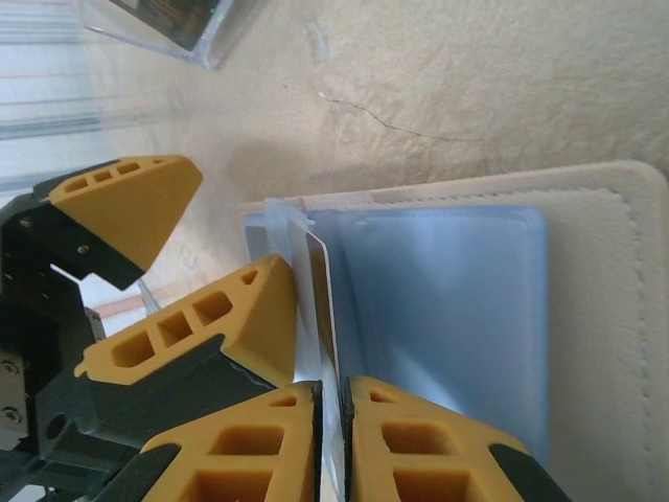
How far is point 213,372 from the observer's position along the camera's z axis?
0.353 feet

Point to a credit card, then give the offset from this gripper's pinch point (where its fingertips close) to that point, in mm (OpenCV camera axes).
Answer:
(322, 303), offset (-3, -18, 24)

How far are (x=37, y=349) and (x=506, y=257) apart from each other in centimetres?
16.1

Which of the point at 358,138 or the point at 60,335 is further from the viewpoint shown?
the point at 60,335

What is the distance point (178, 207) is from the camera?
0.21 metres

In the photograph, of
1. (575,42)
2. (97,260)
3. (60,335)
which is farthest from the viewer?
(97,260)

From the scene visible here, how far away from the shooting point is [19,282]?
0.498 ft

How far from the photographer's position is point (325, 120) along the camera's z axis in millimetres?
119

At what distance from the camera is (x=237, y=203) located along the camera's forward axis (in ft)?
0.64

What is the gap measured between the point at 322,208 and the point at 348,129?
2.7cm

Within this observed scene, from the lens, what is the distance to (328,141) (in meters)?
0.12

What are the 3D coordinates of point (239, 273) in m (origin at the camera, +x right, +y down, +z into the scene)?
(-0.029, 0.008, 0.128)

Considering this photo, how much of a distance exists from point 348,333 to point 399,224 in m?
0.04

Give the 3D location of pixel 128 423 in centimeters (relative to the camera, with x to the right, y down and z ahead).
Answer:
(-4.9, 4.2, 9.9)

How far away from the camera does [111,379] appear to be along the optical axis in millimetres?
102

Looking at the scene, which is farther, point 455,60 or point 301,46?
point 301,46

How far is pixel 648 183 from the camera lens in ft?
0.19

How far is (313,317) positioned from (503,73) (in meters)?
0.08
